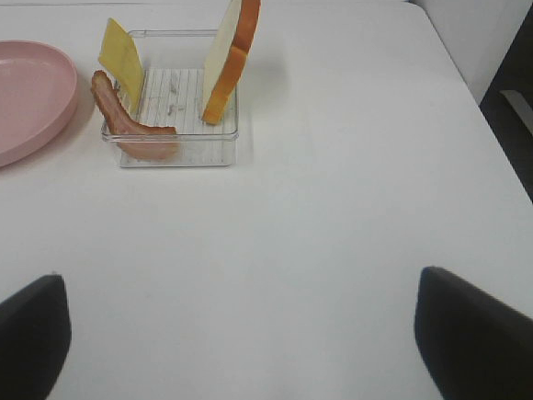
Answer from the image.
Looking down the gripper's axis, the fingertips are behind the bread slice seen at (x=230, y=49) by 35.8 centimetres.
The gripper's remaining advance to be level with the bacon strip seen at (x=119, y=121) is 34.8 centimetres.
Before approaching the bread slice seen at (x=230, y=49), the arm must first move 0.1 centimetres left and 3.6 centimetres up.
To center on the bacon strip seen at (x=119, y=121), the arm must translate left.
